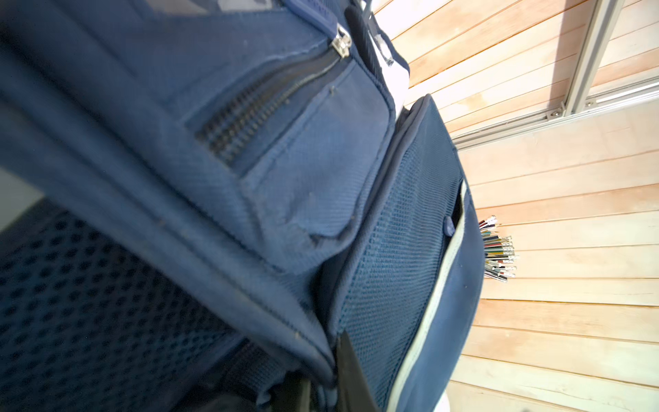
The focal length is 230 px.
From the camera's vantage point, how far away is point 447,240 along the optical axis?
198 mm

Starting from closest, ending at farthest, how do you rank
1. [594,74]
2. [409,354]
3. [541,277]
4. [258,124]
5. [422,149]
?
1. [258,124]
2. [409,354]
3. [422,149]
4. [594,74]
5. [541,277]

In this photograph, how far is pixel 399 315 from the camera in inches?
5.41

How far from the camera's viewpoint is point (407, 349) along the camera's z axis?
0.480 ft

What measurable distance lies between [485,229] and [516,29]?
0.38 metres

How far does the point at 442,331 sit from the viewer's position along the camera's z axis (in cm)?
17.9

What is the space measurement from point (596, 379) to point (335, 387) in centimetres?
76.6

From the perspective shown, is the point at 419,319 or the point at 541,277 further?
the point at 541,277

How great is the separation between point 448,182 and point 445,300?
9.8cm

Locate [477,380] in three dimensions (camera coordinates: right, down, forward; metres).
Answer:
(0.404, 0.409, 0.599)

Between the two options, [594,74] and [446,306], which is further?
[594,74]

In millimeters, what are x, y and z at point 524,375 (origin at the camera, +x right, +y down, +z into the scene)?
(486, 367, 553)

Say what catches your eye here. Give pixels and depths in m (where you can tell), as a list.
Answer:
- mesh panel (410, 214)
- pocket zip (263, 103): 0.067 m

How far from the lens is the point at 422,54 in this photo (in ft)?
1.65

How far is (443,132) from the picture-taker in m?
0.21

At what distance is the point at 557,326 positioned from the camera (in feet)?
1.78

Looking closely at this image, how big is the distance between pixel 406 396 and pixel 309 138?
0.513 ft

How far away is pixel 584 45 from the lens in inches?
17.79
